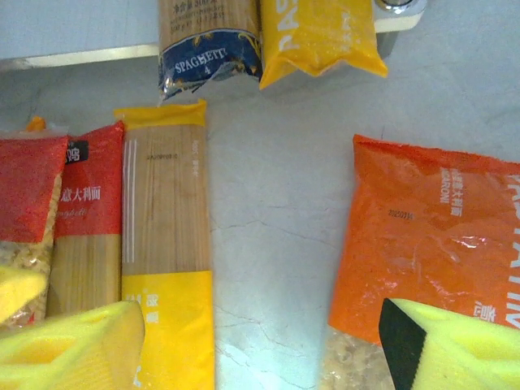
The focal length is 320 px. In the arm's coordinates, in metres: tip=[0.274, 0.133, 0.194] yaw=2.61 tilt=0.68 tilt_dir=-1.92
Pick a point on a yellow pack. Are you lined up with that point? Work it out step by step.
Yellow pack: pixel (322, 36)
Going straight down, the gripper lands at: (293, 282)
Gap right in the image ~ 0.029 m
Gap up in the image ~ 0.149 m
Image right, in the arm's axes = (cos(yaw), sin(yaw)) = (cos(2.61), sin(2.61)) = (-0.862, 0.507)
Image up, in the arm's axes = (-sin(yaw), cos(yaw)) = (-0.507, -0.862)
Move = gap right * image right + gap up * image up = 0.029 * (-0.862, 0.507) + 0.149 * (-0.507, -0.862) = (-0.101, -0.114) m
Goal = tip + move = (0.274, 0.133) + (-0.101, -0.114) = (0.173, 0.019) m
Length of the move = sqrt((-0.101)**2 + (-0.114)**2) = 0.152 m
Lined up (within 0.02 m)? 0.152 >= 0.02, so no
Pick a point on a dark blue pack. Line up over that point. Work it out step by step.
Dark blue pack: pixel (207, 49)
Going straight down, the gripper lands at: (293, 282)
Gap right in the image ~ -0.045 m
Gap up in the image ~ 0.156 m
Image right, in the arm's axes = (cos(yaw), sin(yaw)) = (cos(2.61), sin(2.61)) = (-0.862, 0.507)
Image up, in the arm's axes = (-sin(yaw), cos(yaw)) = (-0.507, -0.862)
Move = gap right * image right + gap up * image up = -0.045 * (-0.862, 0.507) + 0.156 * (-0.507, -0.862) = (-0.040, -0.157) m
Goal = tip + move = (0.274, 0.133) + (-0.040, -0.157) = (0.234, -0.024) m
Length of the move = sqrt((-0.040)**2 + (-0.157)**2) = 0.162 m
Lined up already (within 0.02 m)? 0.162 >= 0.02, so no
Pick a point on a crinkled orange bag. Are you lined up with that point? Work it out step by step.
Crinkled orange bag: pixel (438, 236)
Going straight down, the gripper lands at: (293, 282)
Gap right in the image ~ 0.100 m
Gap up in the image ~ 0.032 m
Image right, in the arm's axes = (cos(yaw), sin(yaw)) = (cos(2.61), sin(2.61)) = (-0.862, 0.507)
Image up, in the arm's axes = (-sin(yaw), cos(yaw)) = (-0.507, -0.862)
Move = gap right * image right + gap up * image up = 0.100 * (-0.862, 0.507) + 0.032 * (-0.507, -0.862) = (-0.102, 0.023) m
Goal = tip + move = (0.274, 0.133) + (-0.102, 0.023) = (0.172, 0.156) m
Length of the move = sqrt((-0.102)**2 + 0.023**2) = 0.105 m
Lined up (within 0.02 m)? 0.105 >= 0.02, so no
